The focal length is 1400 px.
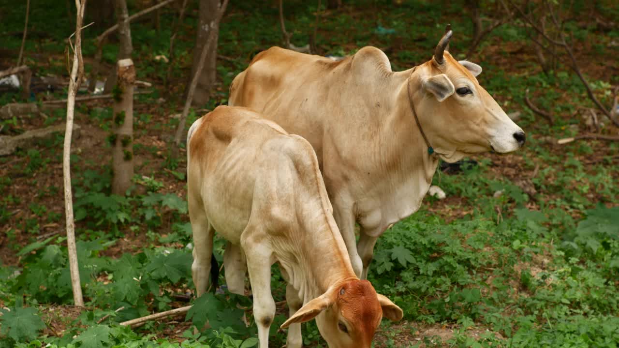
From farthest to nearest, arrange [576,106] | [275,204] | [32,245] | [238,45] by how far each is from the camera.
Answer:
1. [238,45]
2. [576,106]
3. [32,245]
4. [275,204]

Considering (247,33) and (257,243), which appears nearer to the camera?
(257,243)

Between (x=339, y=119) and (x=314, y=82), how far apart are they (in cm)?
81

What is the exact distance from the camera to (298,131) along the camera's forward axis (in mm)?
10953

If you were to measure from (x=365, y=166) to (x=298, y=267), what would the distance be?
6.43 ft

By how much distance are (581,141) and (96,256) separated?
956 cm

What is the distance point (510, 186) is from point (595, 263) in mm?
3643

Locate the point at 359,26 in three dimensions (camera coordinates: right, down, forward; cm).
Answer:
(109, -323, 3061)

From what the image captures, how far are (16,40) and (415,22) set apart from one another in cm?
913

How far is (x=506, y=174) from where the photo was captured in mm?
18453

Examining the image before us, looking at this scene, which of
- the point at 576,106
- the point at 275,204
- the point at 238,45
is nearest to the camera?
the point at 275,204

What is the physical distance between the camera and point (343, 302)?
23.7 ft

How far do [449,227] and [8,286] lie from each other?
4320mm

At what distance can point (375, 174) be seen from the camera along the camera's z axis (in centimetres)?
1035

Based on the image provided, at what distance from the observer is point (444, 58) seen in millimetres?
10102

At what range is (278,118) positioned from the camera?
11.3 metres

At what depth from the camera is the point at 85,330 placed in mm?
9047

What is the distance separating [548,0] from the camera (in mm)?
20422

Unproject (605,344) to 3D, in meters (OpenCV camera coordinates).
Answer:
(2.13, 1.23, 10.06)

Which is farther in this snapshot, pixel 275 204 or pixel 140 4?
pixel 140 4

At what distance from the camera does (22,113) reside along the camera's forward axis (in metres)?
20.1

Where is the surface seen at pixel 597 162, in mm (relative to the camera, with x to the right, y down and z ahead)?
(3996, -157, 19359)

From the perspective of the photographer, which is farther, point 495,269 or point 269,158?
point 495,269
